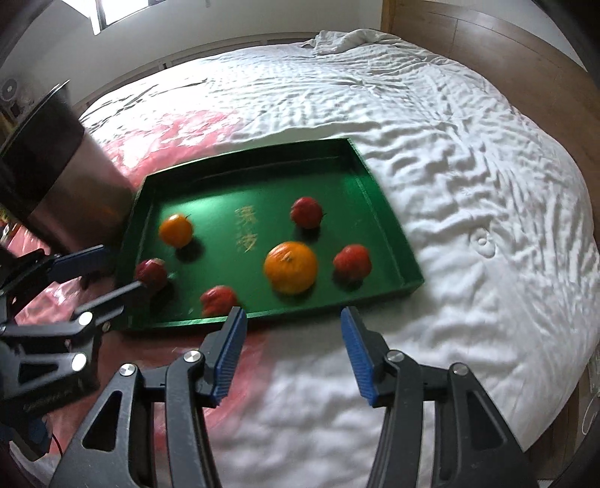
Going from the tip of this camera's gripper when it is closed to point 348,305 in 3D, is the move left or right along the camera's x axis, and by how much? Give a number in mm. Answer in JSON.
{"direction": "right", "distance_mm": 44}

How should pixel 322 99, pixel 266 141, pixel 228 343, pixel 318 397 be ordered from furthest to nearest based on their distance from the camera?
pixel 322 99 > pixel 266 141 > pixel 318 397 > pixel 228 343

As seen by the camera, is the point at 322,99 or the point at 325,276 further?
the point at 322,99

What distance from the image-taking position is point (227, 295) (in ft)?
0.61

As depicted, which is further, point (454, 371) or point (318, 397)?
point (318, 397)

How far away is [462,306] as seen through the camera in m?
0.18

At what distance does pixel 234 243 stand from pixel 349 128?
0.27 metres

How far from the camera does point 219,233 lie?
0.25 meters

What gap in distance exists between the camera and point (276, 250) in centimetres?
19.8

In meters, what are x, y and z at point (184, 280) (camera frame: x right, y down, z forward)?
(-0.113, 0.030, 0.219)

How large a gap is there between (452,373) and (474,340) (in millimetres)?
151

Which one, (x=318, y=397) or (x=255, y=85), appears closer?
(x=318, y=397)

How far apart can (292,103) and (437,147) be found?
30.0 cm

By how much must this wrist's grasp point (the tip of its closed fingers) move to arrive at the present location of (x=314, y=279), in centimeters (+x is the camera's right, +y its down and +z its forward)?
(1.7, -1.2, 6.9)

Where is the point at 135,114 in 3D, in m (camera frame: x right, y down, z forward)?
(-0.477, -0.412, 0.478)

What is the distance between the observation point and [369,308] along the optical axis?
193mm

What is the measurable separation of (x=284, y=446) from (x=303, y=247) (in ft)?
0.54

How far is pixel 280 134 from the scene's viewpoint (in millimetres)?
324

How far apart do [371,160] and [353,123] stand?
0.10m

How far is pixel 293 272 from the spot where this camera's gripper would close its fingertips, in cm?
6.1

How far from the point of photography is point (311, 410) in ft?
0.47

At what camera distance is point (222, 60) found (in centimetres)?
77.5

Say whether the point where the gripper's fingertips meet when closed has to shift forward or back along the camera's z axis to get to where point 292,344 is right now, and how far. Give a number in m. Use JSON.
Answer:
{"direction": "forward", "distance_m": 0.049}

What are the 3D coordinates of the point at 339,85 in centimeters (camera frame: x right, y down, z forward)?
(11.6, -41.8, 46.4)

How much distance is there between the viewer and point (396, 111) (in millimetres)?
374

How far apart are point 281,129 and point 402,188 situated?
0.20m

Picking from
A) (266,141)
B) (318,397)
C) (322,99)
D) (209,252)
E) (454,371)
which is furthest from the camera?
(322,99)
